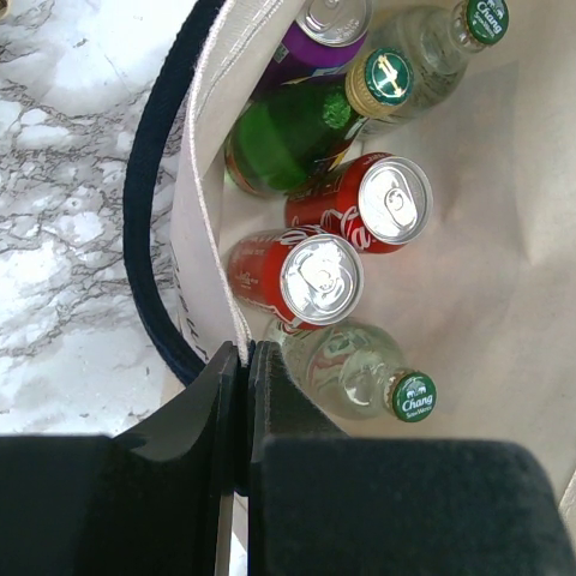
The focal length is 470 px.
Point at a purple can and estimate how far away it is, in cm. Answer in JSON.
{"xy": [324, 39], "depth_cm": 27.2}
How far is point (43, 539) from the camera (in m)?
0.029
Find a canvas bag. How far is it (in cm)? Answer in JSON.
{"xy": [520, 297], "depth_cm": 28.3}
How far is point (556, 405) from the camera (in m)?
0.236
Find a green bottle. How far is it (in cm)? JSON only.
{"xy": [295, 132], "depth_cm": 26.2}
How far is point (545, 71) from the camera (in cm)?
25.2
